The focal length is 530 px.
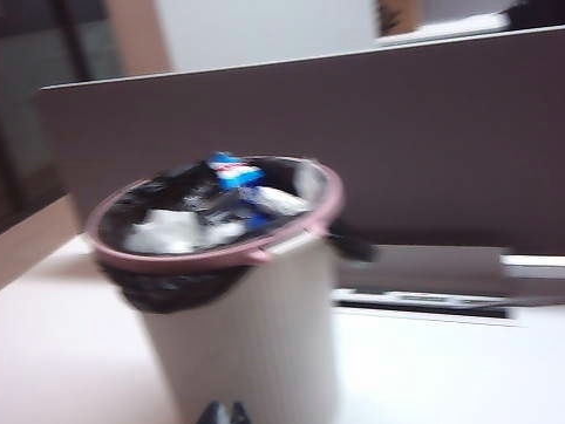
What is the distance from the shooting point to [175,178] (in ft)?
2.033

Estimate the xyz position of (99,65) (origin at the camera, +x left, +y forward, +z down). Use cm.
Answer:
(153.5, 443.0, -123.1)

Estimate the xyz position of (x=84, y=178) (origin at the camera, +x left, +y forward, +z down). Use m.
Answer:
(0.373, 1.002, -0.063)

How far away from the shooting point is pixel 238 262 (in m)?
0.428

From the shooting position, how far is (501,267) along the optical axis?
77.2 centimetres

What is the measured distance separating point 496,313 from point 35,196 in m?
3.785

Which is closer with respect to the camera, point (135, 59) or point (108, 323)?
point (108, 323)

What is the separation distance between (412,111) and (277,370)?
16.91 inches

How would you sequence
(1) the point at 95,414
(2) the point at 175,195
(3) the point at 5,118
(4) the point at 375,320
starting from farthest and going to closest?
(3) the point at 5,118
(4) the point at 375,320
(1) the point at 95,414
(2) the point at 175,195

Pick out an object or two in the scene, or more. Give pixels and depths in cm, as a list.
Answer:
- trash can [242, 322]: 46.3 cm

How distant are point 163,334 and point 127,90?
1.758 ft

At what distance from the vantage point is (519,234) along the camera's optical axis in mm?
785

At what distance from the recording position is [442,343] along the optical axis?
67.9cm

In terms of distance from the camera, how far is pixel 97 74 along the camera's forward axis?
4.422m

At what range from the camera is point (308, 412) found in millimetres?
544

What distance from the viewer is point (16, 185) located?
3.721m

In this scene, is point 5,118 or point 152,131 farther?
point 5,118

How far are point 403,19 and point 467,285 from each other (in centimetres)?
330.4
